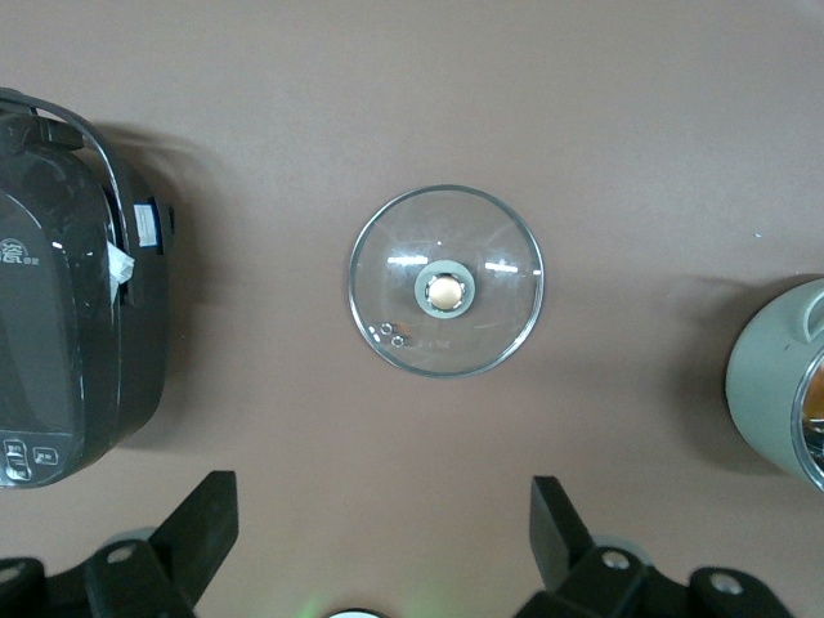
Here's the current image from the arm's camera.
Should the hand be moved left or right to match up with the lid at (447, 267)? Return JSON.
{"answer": "right"}

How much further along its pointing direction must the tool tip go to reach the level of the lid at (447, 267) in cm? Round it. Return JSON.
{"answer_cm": 43}

